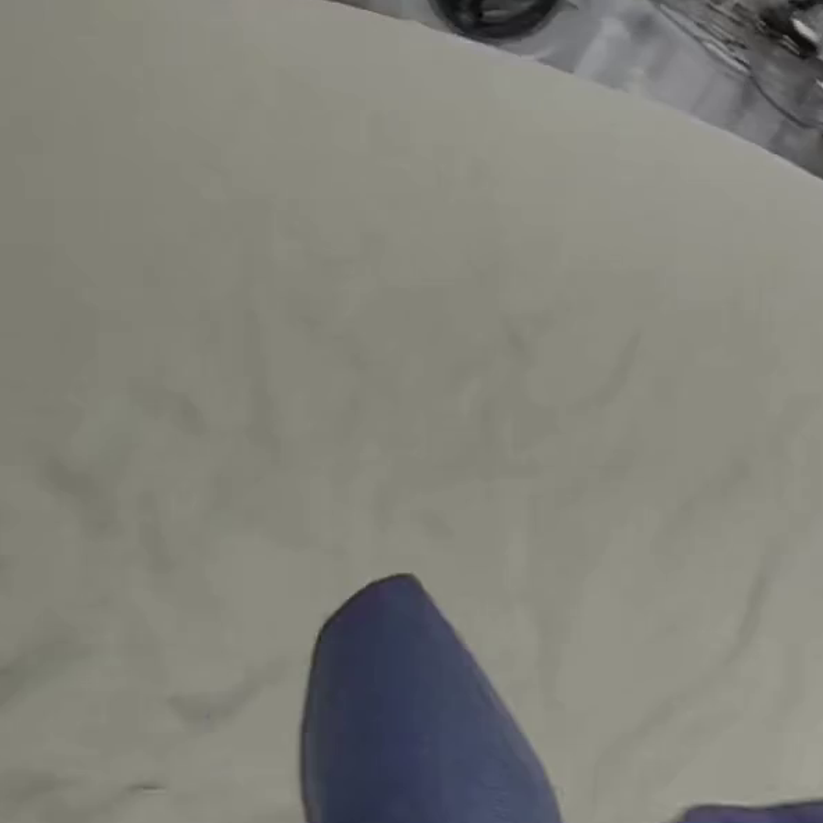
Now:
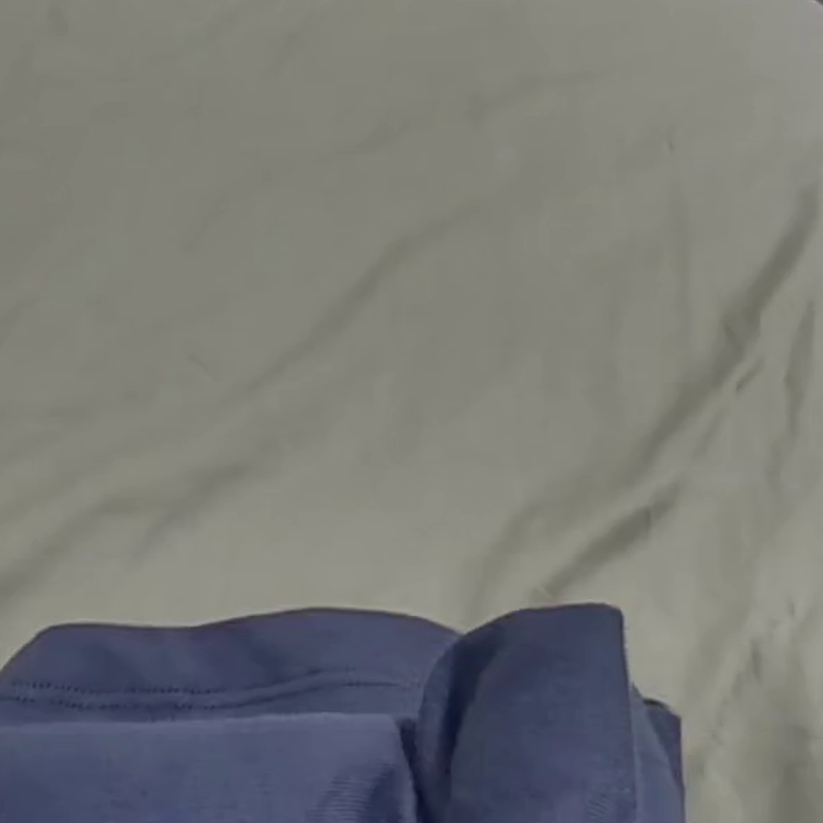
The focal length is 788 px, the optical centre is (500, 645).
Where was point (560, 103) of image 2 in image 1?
[807, 425]
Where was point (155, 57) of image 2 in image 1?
[585, 393]
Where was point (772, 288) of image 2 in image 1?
out of view
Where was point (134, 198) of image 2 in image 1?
[625, 523]
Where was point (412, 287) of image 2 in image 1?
[777, 592]
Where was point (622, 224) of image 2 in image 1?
out of view
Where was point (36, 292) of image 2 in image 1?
[600, 592]
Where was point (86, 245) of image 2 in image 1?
[614, 559]
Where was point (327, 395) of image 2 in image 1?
[757, 667]
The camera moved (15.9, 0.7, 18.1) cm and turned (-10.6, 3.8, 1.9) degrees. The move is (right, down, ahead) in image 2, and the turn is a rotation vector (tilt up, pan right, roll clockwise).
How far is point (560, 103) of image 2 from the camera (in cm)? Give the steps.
In image 1: (807, 425)
Lens distortion: too large to triangulate
Depth ≈ 34.9 cm
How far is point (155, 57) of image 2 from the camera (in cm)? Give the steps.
In image 1: (585, 393)
Lens distortion: too large to triangulate
Depth ≈ 24.7 cm
